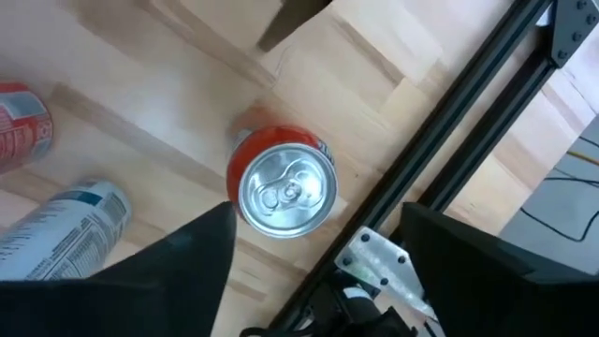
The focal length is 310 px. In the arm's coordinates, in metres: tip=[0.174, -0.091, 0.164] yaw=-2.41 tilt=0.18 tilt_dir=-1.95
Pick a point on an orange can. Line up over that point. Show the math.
Orange can: at (282, 177)
Going straight down, the gripper lands at: (302, 173)
Error right in the image ~ -0.011 m
Error up in the image ~ -0.002 m
Image right, in the arm's axes = (cos(yaw), sin(yaw)) = (cos(-2.41), sin(-2.41)) = (-0.744, -0.668)
Image up, in the arm's axes = (-sin(yaw), cos(yaw)) = (0.668, -0.744)
Move = error right * image right + error up * image up = -0.011 * (-0.744, -0.668) + (-0.002) * (0.668, -0.744) = (0.007, 0.009) m
Goal = tip + move = (0.174, -0.091) + (0.007, 0.009) = (0.181, -0.082) m
Distance to move = sqrt(0.007**2 + 0.009**2) = 0.011 m
Lined up to begin with (within 0.02 m)? 0.011 < 0.02, so yes
